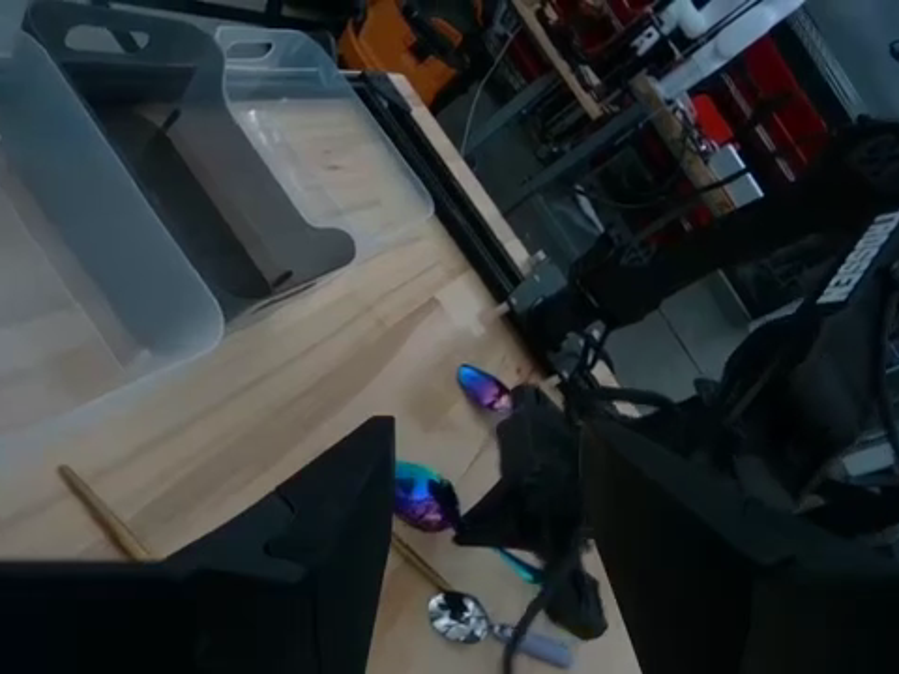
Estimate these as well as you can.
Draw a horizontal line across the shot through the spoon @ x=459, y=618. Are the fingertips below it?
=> No.
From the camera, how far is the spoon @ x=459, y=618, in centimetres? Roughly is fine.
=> Approx. 44cm.
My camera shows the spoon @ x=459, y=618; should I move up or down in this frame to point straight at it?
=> Down.
